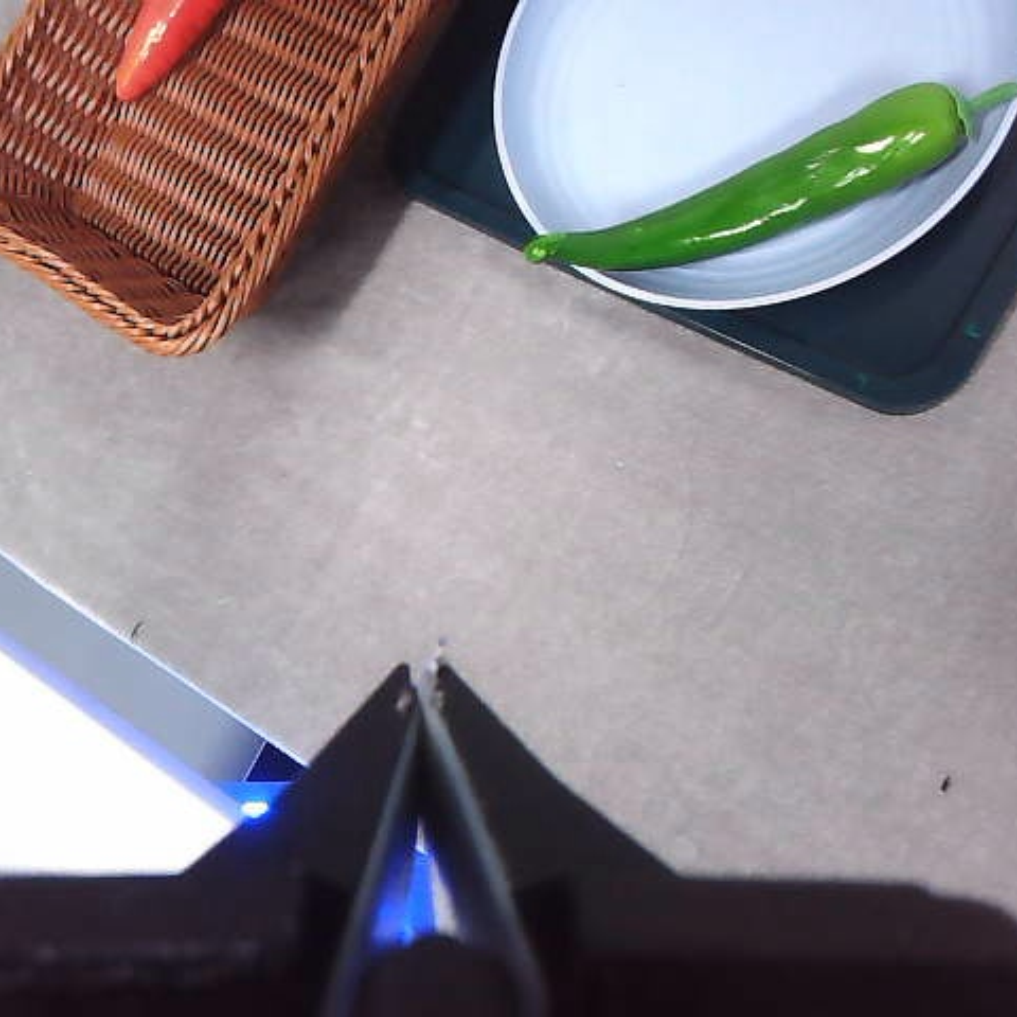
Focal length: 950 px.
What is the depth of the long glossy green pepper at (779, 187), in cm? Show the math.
Physical size ≈ 3.0 cm
Edges: (767, 157), (797, 230)
Size in the image = √((797 − 767)² + (230 − 157)²) = 79 px
Distance = focal length × physical size / size in the image = 950 × 3.0 / 79 = 36.1 cm
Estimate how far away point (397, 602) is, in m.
0.417
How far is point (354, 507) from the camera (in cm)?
43.1
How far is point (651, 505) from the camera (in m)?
0.388
